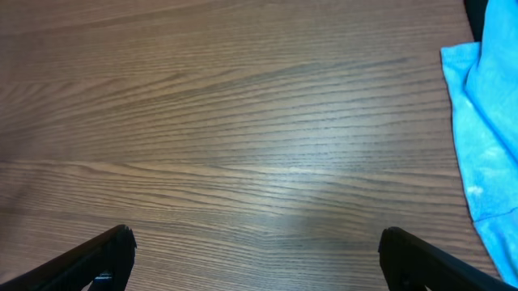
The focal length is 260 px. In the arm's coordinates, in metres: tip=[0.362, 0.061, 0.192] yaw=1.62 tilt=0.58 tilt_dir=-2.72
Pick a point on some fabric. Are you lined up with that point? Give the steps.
Fabric: at (479, 63)
Going straight down, the gripper lands at: (299, 195)
Gap right in the image ≈ 0.171 m
Gap up in the image ≈ 0.129 m
Image right, in the arm's axes = (cos(yaw), sin(yaw)) = (cos(1.62), sin(1.62)) = (-0.049, 0.999)
Image up, in the arm's axes = (-sin(yaw), cos(yaw)) = (-0.999, -0.049)
Move = gap right × image right + gap up × image up = 0.171 × (-0.049, 0.999) + 0.129 × (-0.999, -0.049) = (-0.137, 0.165) m
Goal = tip + move = (0.362, 0.061) + (-0.137, 0.165) = (0.225, 0.226) m
Distance to move = √((-0.137)² + 0.165²) = 0.214 m
Lined up (within 0.02 m)? 0.214 ≥ 0.02, so no
